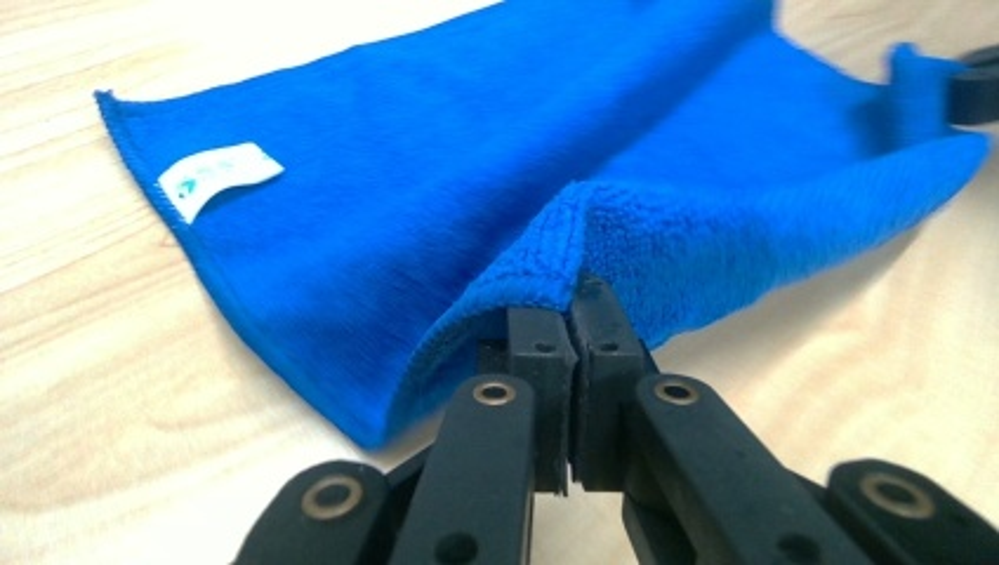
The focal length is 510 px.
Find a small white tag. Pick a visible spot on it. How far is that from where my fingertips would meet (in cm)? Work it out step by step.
Where the fingertips would meet: at (546, 311), depth ≈ 11.2 cm
Small white tag: at (227, 168), depth ≈ 17.2 cm
Ahead = object depth - fingertip depth = 17.2 - 11.2 = 6.0 cm
Right of the fingertips ≈ -10.2 cm
Down from the fingertips ≈ -4.5 cm
Straight-line distance = √(ahead² + right² + down²) = √(6.0² + (-10.2)² + (-4.5)²) = 12.7 cm
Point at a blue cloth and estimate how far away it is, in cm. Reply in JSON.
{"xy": [538, 142], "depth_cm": 18.7}
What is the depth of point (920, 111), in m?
0.221
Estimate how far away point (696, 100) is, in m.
0.233
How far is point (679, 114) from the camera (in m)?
0.226
